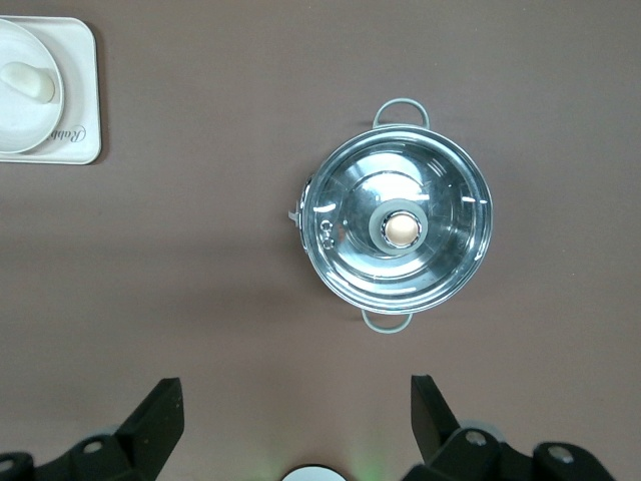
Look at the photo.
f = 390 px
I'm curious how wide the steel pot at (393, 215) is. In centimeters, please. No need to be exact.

24 cm

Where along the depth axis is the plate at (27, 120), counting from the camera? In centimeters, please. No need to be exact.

63 cm

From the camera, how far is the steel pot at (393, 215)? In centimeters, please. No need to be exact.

44 cm

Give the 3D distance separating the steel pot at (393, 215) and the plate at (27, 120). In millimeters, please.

615 mm

